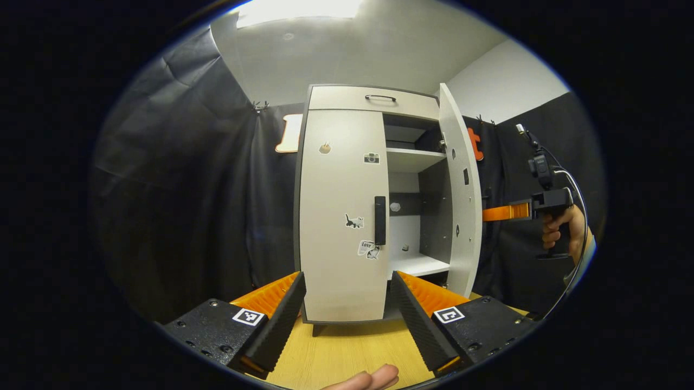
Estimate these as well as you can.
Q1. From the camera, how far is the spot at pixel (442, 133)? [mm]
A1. 532

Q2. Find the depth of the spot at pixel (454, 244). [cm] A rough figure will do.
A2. 46

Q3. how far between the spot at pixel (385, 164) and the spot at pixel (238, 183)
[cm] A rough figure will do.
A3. 76

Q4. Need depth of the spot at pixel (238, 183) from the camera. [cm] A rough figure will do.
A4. 80

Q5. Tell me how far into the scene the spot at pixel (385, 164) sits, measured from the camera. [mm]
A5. 492

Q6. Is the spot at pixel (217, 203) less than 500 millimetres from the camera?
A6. no

